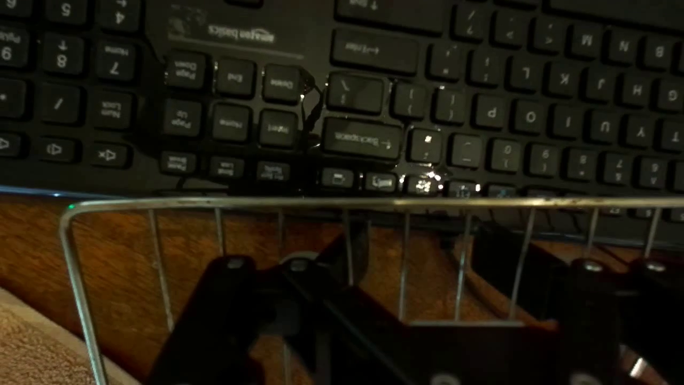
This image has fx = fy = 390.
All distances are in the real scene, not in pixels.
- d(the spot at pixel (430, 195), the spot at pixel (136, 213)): 14 cm
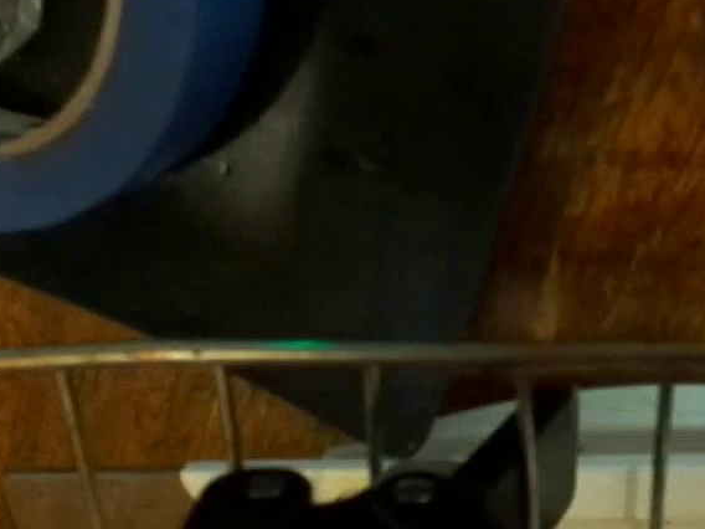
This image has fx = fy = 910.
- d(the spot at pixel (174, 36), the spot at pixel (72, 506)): 14 cm
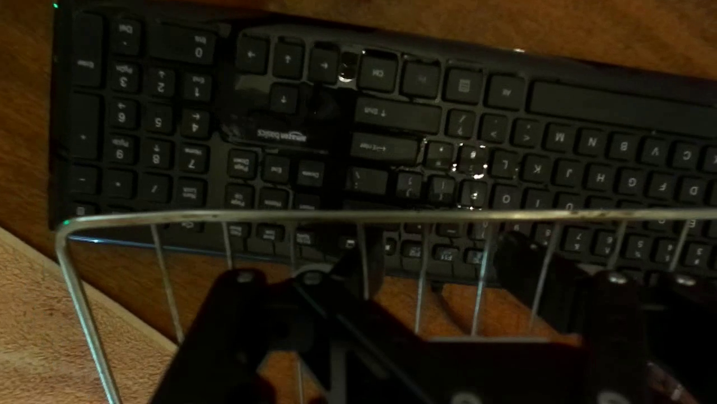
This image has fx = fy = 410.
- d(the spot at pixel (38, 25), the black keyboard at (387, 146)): 20 cm
